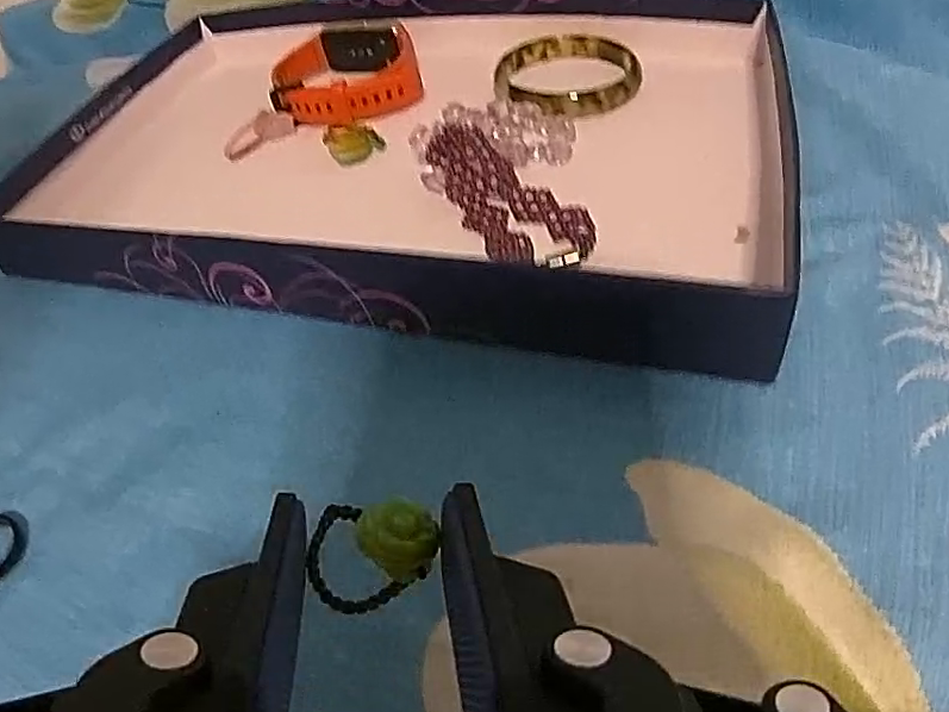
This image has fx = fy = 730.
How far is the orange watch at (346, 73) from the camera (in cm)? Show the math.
True size ≈ 6.3 cm
Edge pixels: (271, 89), (416, 60)
Size in pixels = √((416 − 271)² + (89 − 60)²) = 148 px
Distance from the camera = focal length × true size ÷ size in pixels = 730 × 6.3 ÷ 148 = 31.1 cm
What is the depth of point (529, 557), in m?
0.150
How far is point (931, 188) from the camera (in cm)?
19.3
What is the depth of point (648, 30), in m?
0.282
